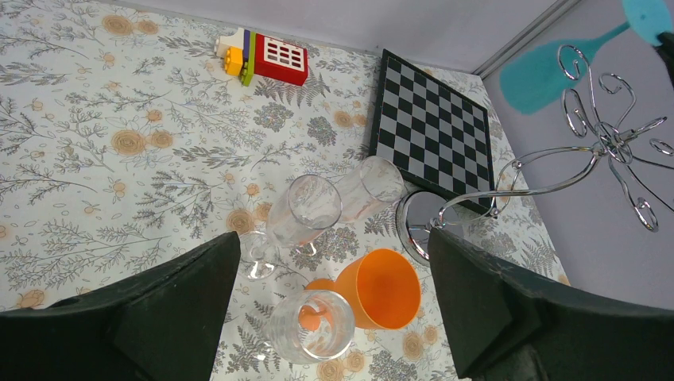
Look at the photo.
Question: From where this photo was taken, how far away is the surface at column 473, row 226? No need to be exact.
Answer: 70 cm

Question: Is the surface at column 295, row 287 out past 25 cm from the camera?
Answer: yes

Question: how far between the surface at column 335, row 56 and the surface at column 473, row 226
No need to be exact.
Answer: 45 cm

